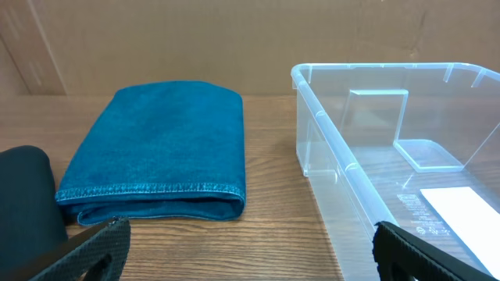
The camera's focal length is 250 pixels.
Q1. Would the container located at column 398, row 133 remain out ahead of the end effector after it moves 17 centimetres forward? Reply YES or NO.
A1. YES

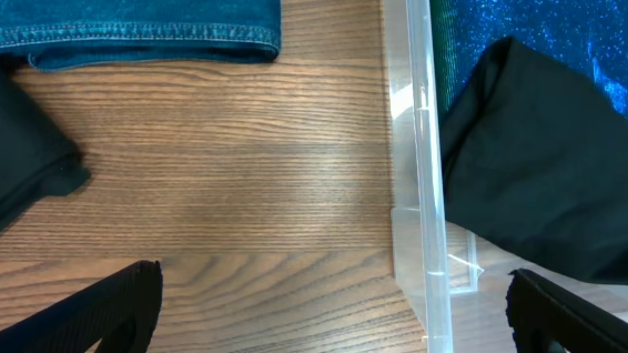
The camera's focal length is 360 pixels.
Q2. Would the container located at column 471, row 323 remain out ahead of the end effector after it moves 30 centimetres forward? Reply YES or NO.
A2. NO

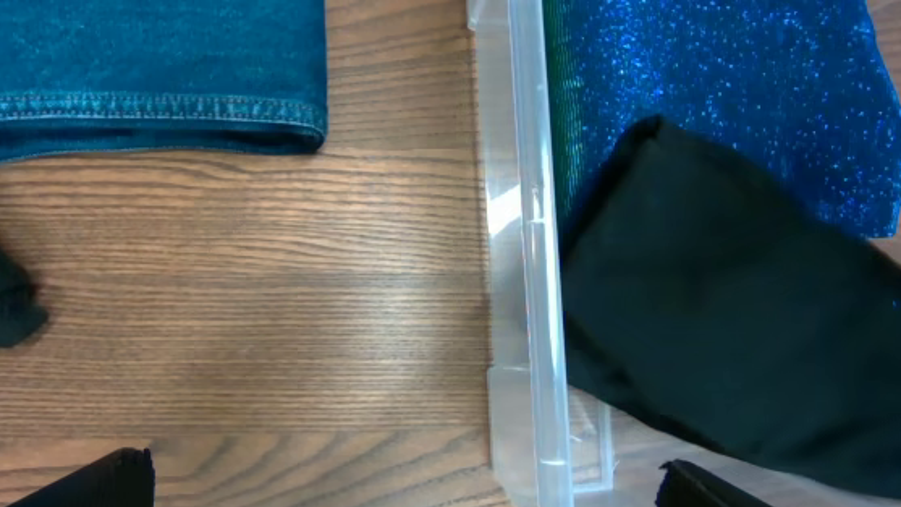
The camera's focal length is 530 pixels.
Q3. Would the container located at column 589, row 464 remain out ahead of the end effector after it moves 20 centimetres forward? Reply YES or NO.
A3. NO

